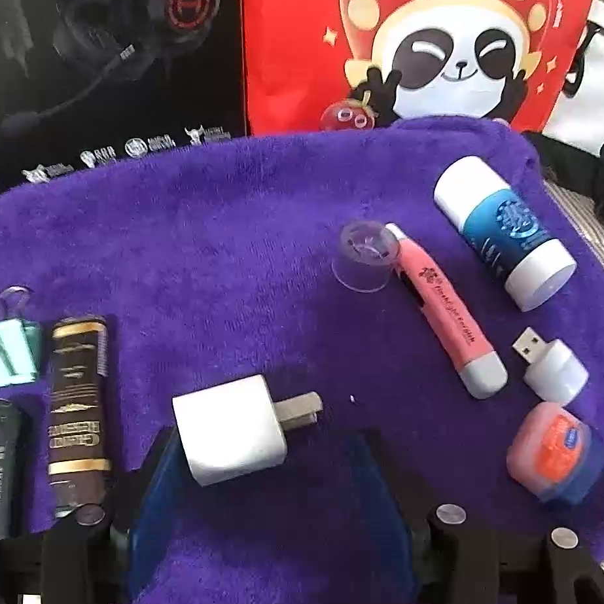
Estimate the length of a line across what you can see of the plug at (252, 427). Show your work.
Physical size ≈ 2.7 cm
Opposite edges: (239, 379), (264, 469)
Size in pixels = √((264 − 239)² + (469 − 379)²) = 93 px
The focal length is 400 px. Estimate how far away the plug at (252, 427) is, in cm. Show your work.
Distance from the camera = focal length × physical size / size in pixels = 400 × 2.7 / 93 = 11.6 cm
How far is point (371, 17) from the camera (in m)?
0.148
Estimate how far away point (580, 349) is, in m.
0.152
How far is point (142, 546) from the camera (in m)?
0.072
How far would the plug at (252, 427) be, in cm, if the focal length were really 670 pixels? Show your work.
Distance from the camera = focal length × physical size / size in pixels = 670 × 2.7 / 93 = 19.5 cm
